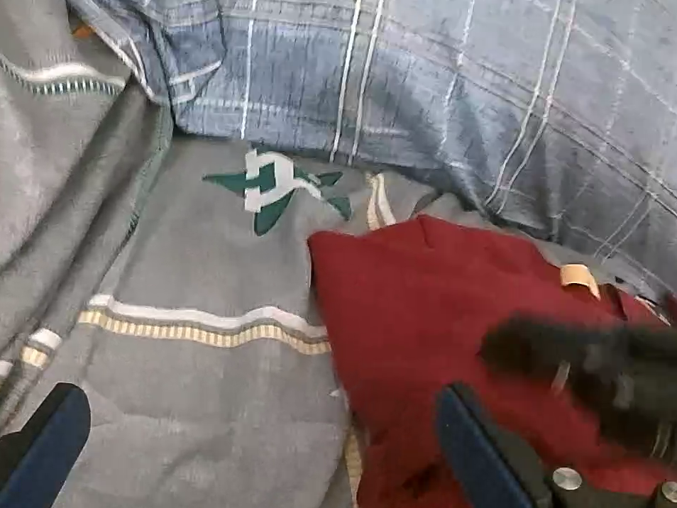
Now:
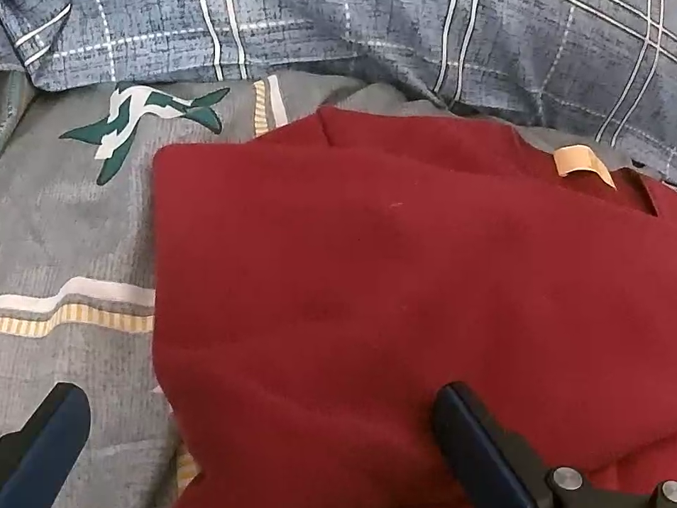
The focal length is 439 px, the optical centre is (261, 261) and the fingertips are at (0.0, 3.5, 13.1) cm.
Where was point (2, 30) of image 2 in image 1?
[160, 64]
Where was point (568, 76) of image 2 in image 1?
[581, 208]
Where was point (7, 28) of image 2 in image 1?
[165, 64]
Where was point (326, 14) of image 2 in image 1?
[429, 136]
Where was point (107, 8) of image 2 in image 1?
[254, 75]
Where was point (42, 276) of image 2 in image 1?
[221, 299]
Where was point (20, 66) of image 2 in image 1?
[168, 102]
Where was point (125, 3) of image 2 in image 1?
[272, 77]
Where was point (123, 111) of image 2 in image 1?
[265, 173]
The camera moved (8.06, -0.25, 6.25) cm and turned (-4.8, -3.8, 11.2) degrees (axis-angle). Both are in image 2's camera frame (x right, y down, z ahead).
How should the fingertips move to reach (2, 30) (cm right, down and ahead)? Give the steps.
Match in image 1: (160, 64)
Lens distortion: too large to triangulate
Estimated depth ~ 20.8 cm
Right of the camera ~ -16.0 cm
Down from the camera ~ -14.3 cm
Offset = (right, down, depth) - fingertips = (-16.0, -14.3, 20.8) - (0.0, 3.5, 13.1) = (-16.0, -17.8, 7.7) cm
Between the fingers? no
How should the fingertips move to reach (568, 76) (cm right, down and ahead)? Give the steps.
Match in image 1: (581, 208)
Lens distortion: too large to triangulate
Estimated depth ~ 21.7 cm
Right of the camera ~ 20.2 cm
Down from the camera ~ -12.1 cm
Offset = (right, down, depth) - fingertips = (20.2, -12.1, 21.7) - (0.0, 3.5, 13.1) = (20.2, -15.6, 8.6) cm
Between the fingers? no
